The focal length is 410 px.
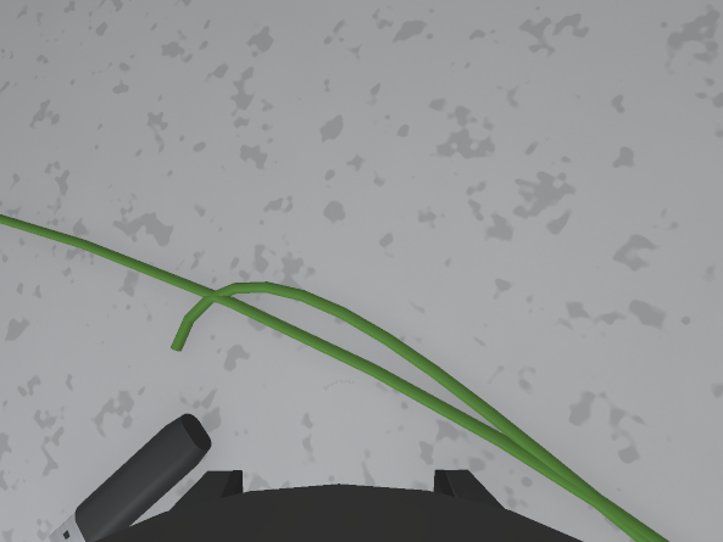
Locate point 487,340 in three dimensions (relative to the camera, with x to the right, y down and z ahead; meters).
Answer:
(0.032, 0.018, 0.106)

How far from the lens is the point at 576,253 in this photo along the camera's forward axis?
10.5cm

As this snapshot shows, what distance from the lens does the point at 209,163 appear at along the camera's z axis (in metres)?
0.13

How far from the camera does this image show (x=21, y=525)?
12.7 centimetres

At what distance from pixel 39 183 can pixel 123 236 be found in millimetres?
45

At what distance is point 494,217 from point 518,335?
0.103 ft

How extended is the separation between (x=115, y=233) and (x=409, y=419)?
4.40 inches

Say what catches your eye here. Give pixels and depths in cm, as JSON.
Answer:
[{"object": "USB stick", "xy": [134, 485], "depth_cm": 11.1}]

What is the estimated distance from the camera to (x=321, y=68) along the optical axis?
0.13 m

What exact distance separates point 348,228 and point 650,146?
0.261ft

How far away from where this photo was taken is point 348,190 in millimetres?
121

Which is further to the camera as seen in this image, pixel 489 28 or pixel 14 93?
pixel 14 93

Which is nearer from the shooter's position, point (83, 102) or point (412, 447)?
point (412, 447)

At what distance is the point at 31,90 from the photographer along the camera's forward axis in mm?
156

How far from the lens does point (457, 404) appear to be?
105 millimetres

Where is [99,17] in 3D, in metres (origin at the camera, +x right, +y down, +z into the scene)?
(-0.099, -0.096, 0.154)

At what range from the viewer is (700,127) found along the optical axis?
0.10m
